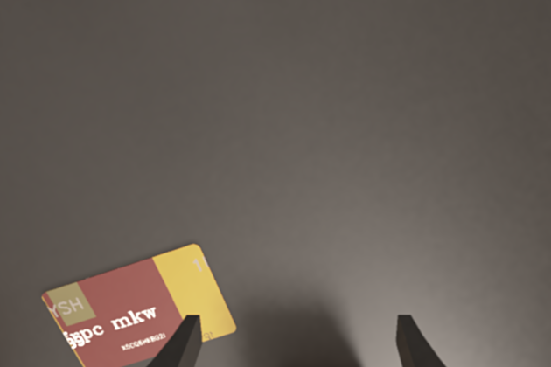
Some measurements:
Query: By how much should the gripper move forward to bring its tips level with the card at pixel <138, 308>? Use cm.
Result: approximately 6.7 centimetres
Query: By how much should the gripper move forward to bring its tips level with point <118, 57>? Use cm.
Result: approximately 7.3 centimetres
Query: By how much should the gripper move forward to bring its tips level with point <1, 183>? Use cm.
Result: approximately 6.9 centimetres
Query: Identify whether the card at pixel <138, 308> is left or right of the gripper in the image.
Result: left
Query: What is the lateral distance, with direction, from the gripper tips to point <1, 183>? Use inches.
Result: left: 5.5 inches
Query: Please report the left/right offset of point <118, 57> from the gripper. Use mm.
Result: left: 79 millimetres
